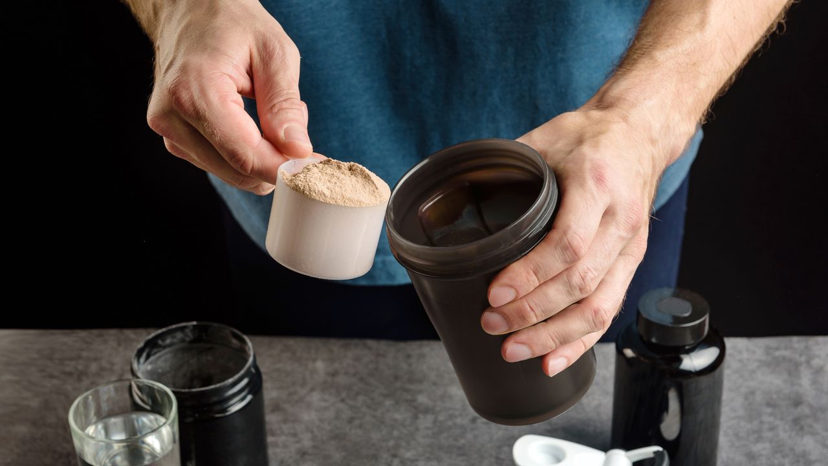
Input: I want to know how far the shaker cup rim at pixel [493, 239] is from the spot at pixel [506, 391]. Roughly is fine. Answer in a sentence.
Output: The Euclidean distance from the shaker cup rim at pixel [493, 239] to the spot at pixel [506, 391] measures 118 mm.
Input: In this picture, how far from the camera is the shaker cup rim at pixel [493, 239]? Roughly is fine. Answer in a sentence.
Output: The distance from the camera to the shaker cup rim at pixel [493, 239] is 666 mm.
Input: distance between the spot at pixel [581, 39] and the spot at pixel [799, 382]? Roughly is fine. Answer in a sentence.
Output: The actual distance between the spot at pixel [581, 39] and the spot at pixel [799, 382] is close to 322 mm.
Input: What's the range from the camera to the spot at pixel [506, 391]? Roughly is fine. Answer in a sentence.
Output: The spot at pixel [506, 391] lies at roughly 738 mm from the camera.
